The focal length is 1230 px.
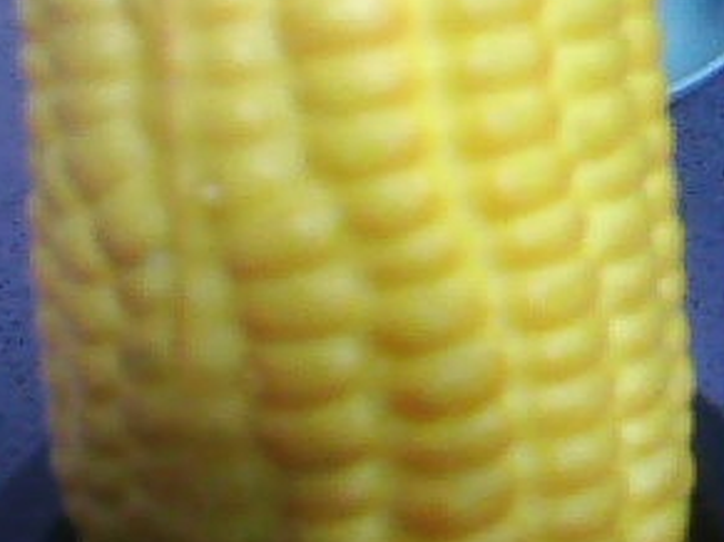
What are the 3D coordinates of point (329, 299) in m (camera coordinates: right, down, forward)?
(-0.002, 0.002, 0.083)

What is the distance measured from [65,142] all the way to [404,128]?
0.024m

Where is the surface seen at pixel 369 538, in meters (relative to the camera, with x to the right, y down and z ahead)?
(0.000, 0.018, 0.084)

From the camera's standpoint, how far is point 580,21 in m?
0.082

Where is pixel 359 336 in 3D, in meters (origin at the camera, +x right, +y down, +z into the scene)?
(0.000, 0.004, 0.082)

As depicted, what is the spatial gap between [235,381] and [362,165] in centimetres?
1.7

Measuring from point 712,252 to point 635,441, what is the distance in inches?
13.56

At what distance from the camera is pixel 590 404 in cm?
8.7

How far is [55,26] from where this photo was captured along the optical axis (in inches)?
3.25

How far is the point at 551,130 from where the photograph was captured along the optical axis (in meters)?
0.083

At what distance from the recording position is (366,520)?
0.275ft

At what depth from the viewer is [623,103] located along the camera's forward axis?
8.6 cm

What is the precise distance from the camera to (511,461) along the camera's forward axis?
0.278ft

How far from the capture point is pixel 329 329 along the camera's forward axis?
82mm

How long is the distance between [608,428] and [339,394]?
0.021 meters

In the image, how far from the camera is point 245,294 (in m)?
0.084
